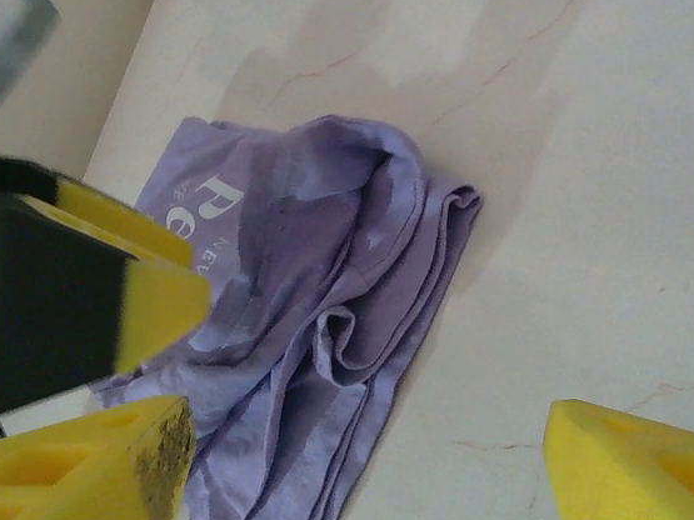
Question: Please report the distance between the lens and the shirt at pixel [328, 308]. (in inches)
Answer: 9.3 in.

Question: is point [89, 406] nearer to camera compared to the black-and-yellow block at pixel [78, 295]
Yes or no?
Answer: No.

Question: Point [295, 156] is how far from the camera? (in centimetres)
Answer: 23.9 cm.

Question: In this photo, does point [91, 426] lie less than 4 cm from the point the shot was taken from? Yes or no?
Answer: No.

